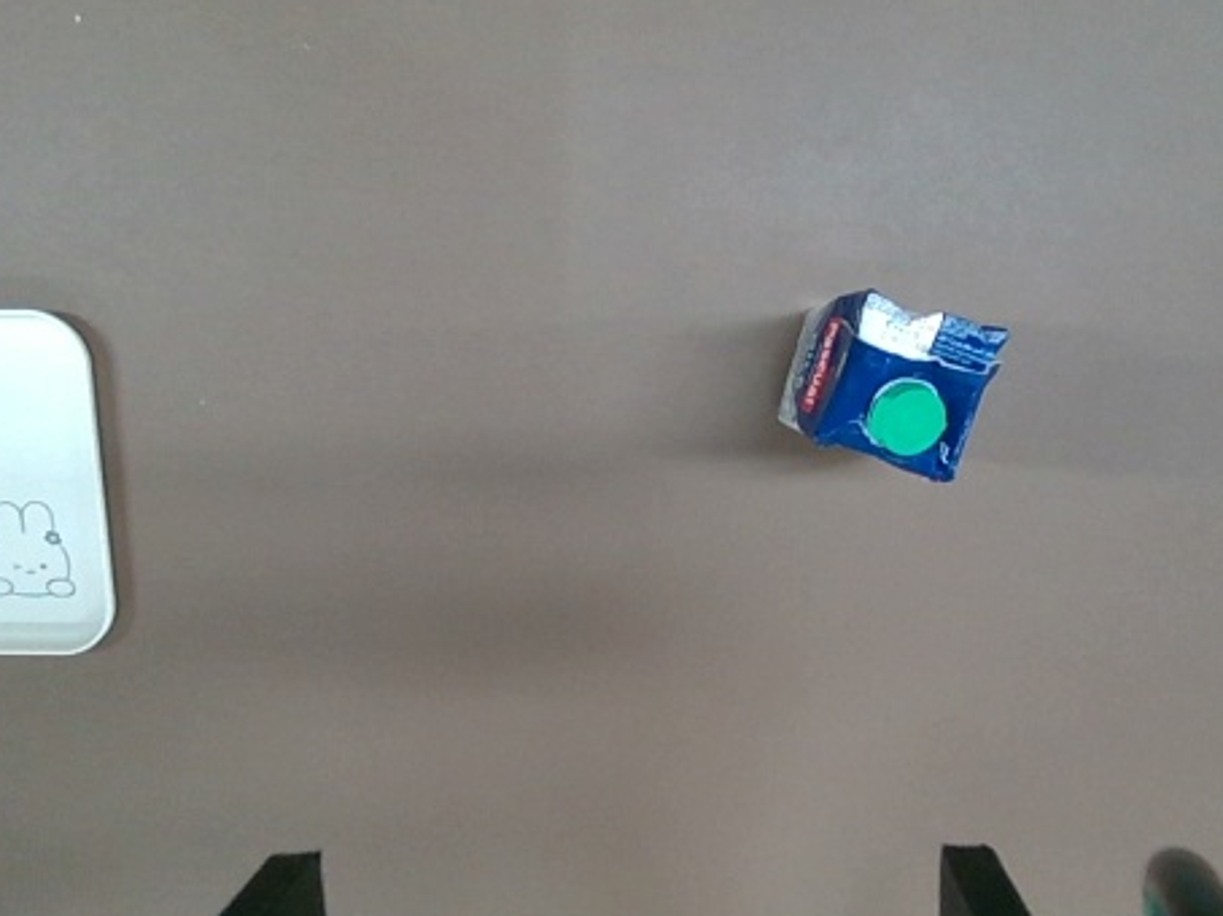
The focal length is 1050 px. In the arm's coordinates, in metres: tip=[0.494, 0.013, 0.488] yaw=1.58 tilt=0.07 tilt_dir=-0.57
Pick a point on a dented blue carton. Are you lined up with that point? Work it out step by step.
Dented blue carton: at (890, 381)
Where the gripper would land: (705, 444)
Error right in the image ≈ 0.083 m
Error up in the image ≈ 0.054 m
Image right, in the arm's axes = (cos(yaw), sin(yaw)) = (cos(1.58), sin(1.58)) = (-0.009, 1.000)
Image up, in the arm's axes = (-sin(yaw), cos(yaw)) = (-1.000, -0.009)
Move = error right * image right + error up * image up = 0.083 * (-0.009, 1.000) + 0.054 * (-1.000, -0.009) = (-0.055, 0.083) m
New position = tip + move = (0.494, 0.013) + (-0.055, 0.083) = (0.439, 0.096) m
Distance to move = sqrt((-0.055)^2 + 0.083^2) = 0.100 m
Lined up (within 0.02 m)? 0.100 >= 0.02, so no
